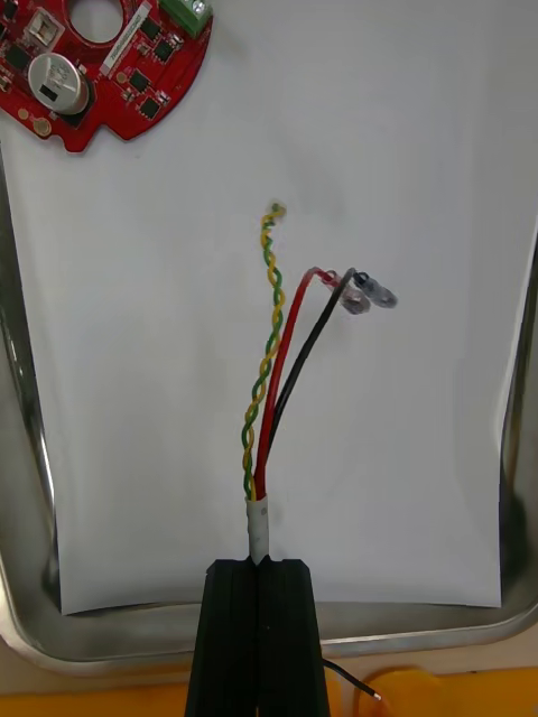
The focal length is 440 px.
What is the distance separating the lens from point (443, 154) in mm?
173

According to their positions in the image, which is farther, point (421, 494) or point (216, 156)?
point (421, 494)

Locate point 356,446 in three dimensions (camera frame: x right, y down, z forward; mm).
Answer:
(45, 41, 205)

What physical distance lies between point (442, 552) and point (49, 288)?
0.719 ft

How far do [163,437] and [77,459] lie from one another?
0.133 ft

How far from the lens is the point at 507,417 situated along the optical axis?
0.675 feet

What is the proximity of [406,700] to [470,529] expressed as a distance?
0.382 feet

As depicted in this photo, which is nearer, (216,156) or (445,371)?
(216,156)

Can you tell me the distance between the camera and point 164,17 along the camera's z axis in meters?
0.15

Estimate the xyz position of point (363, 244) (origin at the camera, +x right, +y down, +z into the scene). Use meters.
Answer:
(0.043, -0.046, 0.181)

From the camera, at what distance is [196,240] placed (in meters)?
0.18

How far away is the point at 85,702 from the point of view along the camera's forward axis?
240mm

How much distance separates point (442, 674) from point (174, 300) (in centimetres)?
25.9

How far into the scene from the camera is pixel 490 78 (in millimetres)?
166

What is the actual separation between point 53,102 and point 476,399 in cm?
20.5

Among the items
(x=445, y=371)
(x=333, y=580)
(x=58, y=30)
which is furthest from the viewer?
(x=333, y=580)

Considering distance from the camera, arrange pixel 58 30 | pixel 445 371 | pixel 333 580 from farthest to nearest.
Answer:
pixel 333 580 > pixel 445 371 > pixel 58 30

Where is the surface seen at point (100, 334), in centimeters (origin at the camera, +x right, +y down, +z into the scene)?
(-6.7, -1.0, 18.5)

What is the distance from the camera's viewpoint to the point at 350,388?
19.7 centimetres

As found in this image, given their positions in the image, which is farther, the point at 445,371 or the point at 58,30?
the point at 445,371

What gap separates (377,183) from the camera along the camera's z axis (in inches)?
6.86

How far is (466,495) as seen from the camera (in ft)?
0.71

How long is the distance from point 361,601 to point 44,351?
19.0 cm
